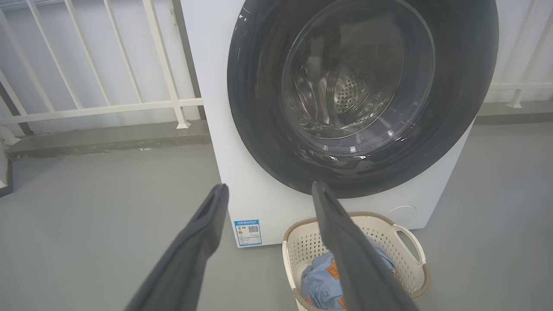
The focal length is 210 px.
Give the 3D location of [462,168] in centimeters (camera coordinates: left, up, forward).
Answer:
(-81.4, -7.9, 90.9)

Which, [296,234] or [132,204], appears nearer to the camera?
[296,234]

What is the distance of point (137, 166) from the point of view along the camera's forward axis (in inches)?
42.26

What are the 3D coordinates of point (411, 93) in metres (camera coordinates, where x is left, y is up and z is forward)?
(-0.286, 0.116, 0.442)

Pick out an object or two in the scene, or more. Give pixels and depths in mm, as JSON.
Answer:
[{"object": "white railing", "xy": [108, 108], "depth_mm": 1149}]

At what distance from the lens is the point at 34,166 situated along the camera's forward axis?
1.126 metres

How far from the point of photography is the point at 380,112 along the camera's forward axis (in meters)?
0.485

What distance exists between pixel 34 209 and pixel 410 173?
132.9 cm

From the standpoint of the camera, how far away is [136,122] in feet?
4.271

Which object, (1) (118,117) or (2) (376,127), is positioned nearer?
(2) (376,127)

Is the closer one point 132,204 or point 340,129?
point 340,129

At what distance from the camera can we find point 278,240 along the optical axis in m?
0.614

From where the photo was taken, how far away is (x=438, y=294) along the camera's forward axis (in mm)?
496

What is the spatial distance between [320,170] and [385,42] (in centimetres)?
28.0

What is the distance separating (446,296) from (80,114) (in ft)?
5.549

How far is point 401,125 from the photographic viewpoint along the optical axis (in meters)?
0.468

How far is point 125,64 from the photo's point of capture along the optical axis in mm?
1053

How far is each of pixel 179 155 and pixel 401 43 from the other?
1.091 m
